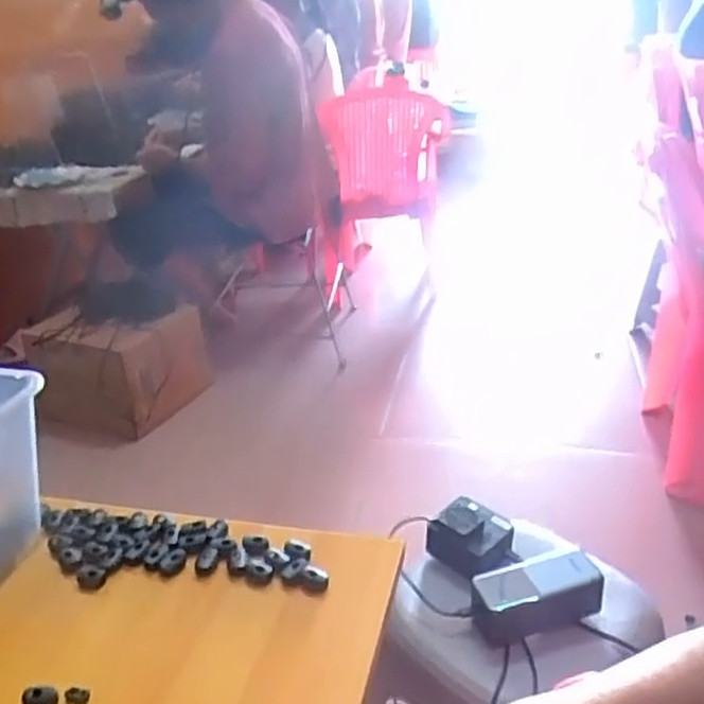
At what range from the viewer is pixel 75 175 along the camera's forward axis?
1.73 m

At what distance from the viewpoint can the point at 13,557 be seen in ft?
2.00

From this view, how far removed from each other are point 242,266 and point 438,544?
1.68 m

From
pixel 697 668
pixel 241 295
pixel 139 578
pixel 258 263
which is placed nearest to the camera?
pixel 697 668

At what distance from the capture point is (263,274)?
2464 millimetres

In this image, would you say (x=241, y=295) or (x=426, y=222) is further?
(x=426, y=222)

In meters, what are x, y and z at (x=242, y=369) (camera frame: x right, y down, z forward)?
(-0.263, 0.042, 1.765)

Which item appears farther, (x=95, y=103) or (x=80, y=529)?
(x=95, y=103)

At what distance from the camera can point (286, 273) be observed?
2464mm

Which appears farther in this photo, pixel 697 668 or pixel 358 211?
pixel 358 211

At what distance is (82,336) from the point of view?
1601 mm

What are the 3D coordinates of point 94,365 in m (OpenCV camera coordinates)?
(-0.575, 0.030, 1.647)

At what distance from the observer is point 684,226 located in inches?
51.45

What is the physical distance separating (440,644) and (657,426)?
1110 millimetres

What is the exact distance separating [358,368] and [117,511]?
1.41m

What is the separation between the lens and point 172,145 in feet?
6.12

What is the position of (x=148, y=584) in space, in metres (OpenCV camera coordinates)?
(-0.158, 0.181, 0.572)

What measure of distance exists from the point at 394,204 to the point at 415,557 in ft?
5.33

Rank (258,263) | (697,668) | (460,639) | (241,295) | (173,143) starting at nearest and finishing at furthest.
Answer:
1. (697,668)
2. (460,639)
3. (173,143)
4. (241,295)
5. (258,263)

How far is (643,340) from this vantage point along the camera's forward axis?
1973mm

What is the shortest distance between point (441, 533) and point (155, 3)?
4.247 ft

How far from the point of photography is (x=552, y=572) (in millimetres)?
756

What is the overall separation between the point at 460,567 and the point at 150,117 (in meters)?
1.80
